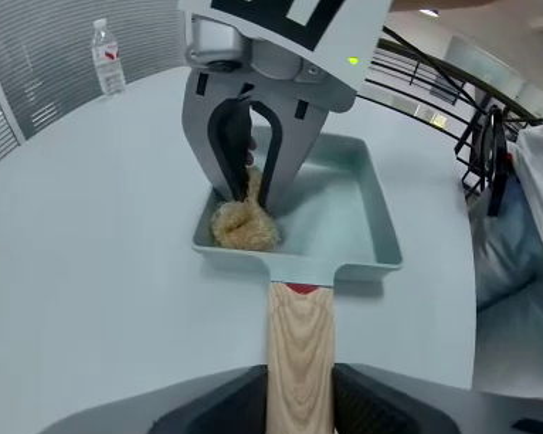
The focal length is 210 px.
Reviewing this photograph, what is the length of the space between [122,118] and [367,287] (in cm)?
53.8

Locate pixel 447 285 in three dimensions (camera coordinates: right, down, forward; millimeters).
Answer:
(185, 66, 172)

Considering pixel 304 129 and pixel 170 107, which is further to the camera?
pixel 170 107

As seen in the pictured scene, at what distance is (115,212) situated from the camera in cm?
22.6

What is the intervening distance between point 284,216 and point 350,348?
0.142 metres

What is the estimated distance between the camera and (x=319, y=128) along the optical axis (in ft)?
0.450

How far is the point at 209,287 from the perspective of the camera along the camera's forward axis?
16.9cm

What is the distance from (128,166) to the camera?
0.934ft

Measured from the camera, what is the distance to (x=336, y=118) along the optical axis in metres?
0.414

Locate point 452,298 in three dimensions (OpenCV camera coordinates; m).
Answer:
(0.187, 0.078, 0.162)

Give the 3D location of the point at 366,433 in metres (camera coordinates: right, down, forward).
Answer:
(0.036, 0.087, 0.053)

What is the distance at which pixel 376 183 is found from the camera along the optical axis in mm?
218

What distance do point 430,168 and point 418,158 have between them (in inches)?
1.16

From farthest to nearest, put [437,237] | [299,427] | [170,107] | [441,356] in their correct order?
[170,107], [437,237], [441,356], [299,427]

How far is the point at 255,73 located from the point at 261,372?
171 millimetres

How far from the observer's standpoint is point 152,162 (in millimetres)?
289

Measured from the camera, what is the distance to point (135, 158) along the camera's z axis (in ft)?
0.979

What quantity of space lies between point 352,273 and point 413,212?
0.157 m

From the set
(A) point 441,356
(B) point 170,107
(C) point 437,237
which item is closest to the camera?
(A) point 441,356

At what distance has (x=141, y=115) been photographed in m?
0.409

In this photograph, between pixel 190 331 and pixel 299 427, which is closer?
pixel 299 427

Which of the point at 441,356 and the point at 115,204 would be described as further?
the point at 115,204

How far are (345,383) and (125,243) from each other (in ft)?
0.736
